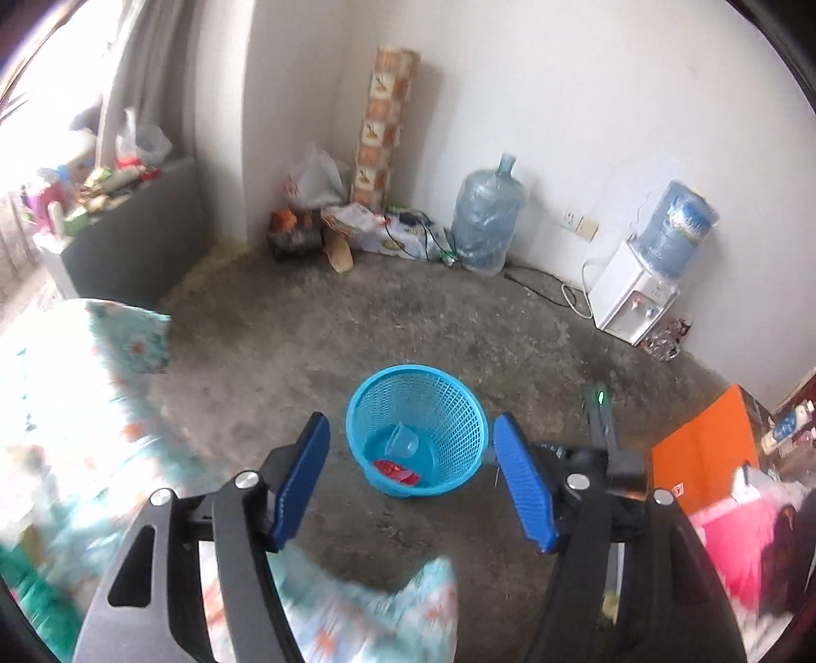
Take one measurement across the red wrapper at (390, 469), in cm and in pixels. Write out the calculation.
Actual size ≈ 10.6 cm
Edges: (373, 462), (418, 482)
Size in the image = sqrt((418 - 373)^2 + (482 - 462)^2) = 49 px
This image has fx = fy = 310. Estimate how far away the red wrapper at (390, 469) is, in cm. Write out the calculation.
Depth = focal length * actual size / size in the image = 310 * 10.6 / 49 = 67.1 cm
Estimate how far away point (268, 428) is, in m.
0.68
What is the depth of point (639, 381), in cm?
106.8
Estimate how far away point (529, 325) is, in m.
1.11
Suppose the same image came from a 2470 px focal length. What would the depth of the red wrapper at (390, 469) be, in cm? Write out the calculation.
Depth = focal length * actual size / size in the image = 2470 * 10.6 / 49 = 534.3 cm
